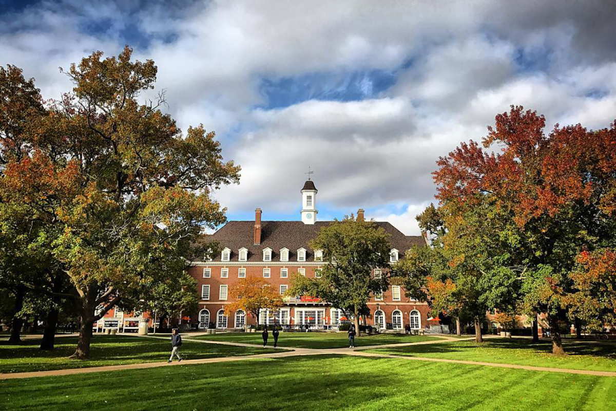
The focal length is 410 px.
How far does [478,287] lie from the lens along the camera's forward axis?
26.0 meters

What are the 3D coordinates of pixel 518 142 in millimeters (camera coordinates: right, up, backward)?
(13260, 3999, -26016)

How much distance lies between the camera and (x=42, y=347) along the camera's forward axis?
84.6 feet

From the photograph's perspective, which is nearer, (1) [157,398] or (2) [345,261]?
(1) [157,398]

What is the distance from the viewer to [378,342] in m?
34.0

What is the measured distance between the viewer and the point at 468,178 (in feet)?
90.9

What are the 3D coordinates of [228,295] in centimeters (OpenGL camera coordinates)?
(-1254, -1408, -6481)

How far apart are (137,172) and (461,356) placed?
68.5 feet

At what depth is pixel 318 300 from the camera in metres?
63.3

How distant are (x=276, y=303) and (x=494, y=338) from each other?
83.7ft

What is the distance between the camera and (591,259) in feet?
67.1

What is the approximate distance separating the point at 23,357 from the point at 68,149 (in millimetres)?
10924

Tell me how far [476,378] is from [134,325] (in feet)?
188

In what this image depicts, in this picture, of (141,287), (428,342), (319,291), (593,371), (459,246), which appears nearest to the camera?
(593,371)

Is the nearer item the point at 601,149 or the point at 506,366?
the point at 506,366

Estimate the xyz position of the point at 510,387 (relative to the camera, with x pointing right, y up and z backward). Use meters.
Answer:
(6.45, -5.80, -13.14)

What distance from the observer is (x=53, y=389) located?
1163cm

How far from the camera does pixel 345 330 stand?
183 feet

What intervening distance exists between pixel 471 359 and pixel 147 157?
20074mm

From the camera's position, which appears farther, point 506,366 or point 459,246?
point 459,246

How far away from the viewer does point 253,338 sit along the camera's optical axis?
3747 centimetres

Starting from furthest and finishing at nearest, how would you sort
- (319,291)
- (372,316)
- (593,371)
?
(372,316) → (319,291) → (593,371)

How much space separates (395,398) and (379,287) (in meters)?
34.9
